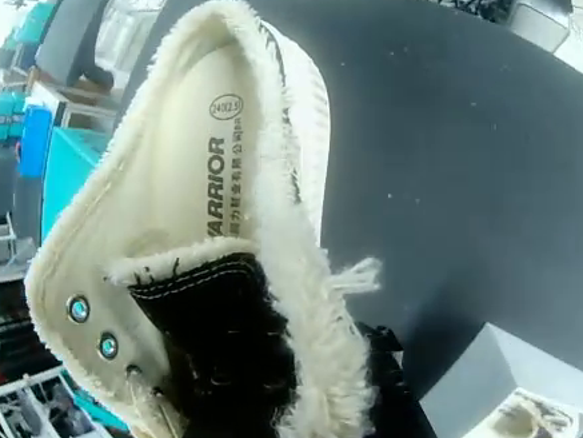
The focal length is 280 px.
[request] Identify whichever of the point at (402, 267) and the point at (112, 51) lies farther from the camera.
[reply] The point at (112, 51).
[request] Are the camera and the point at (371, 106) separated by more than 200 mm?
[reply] Yep.
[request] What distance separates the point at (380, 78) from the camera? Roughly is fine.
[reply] Approx. 305 mm.
